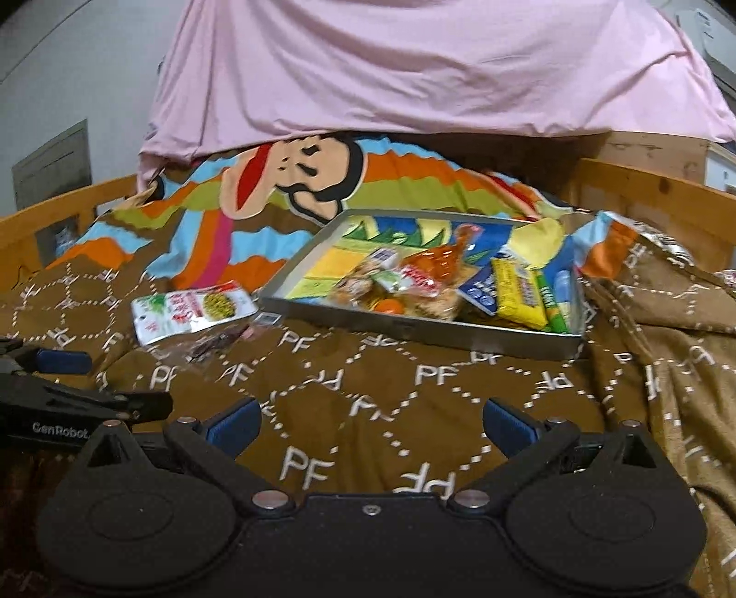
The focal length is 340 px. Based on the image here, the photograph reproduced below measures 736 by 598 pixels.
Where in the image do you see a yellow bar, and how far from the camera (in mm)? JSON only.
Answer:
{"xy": [517, 295], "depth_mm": 325}

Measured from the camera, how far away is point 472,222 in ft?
1.634

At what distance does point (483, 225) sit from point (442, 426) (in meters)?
0.365

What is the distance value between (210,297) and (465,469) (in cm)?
37.3

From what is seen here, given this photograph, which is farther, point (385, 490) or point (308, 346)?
point (308, 346)

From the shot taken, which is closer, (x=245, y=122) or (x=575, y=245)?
(x=575, y=245)

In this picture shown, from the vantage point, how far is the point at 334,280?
1.496 ft

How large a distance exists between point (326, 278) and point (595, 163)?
21.75 inches

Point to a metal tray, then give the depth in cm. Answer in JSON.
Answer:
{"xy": [413, 334], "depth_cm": 33.0}

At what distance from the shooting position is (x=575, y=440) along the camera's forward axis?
2.90 inches

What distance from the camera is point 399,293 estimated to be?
1.204ft

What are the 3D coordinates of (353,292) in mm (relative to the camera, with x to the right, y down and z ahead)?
(-20, -26, 374)

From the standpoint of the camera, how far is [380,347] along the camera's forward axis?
0.318 meters

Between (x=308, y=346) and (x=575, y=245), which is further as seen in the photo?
(x=575, y=245)

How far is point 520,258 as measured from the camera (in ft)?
1.410

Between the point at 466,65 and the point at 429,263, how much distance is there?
0.490 m

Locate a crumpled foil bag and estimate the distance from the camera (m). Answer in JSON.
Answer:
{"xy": [221, 342], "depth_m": 0.336}

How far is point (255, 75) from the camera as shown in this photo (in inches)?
28.90

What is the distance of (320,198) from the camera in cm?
58.8

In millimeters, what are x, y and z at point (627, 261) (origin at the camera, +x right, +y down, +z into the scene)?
(291, -62, 309)

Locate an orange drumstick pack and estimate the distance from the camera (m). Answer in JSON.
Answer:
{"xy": [446, 262], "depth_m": 0.377}
